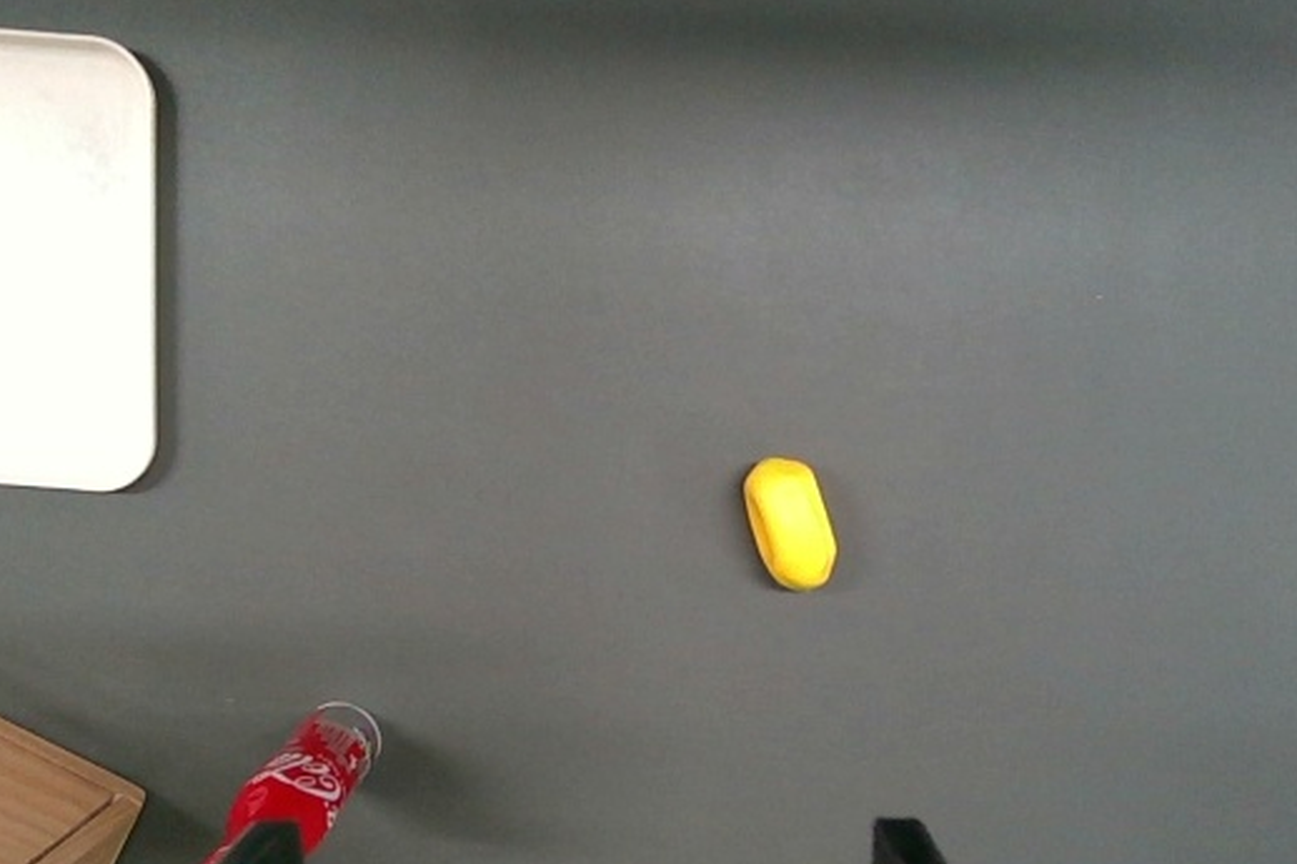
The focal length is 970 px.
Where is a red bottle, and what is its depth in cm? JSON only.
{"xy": [306, 782], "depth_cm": 52.6}
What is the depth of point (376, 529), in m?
0.609
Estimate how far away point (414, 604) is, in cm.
61.7
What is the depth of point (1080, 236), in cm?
58.3
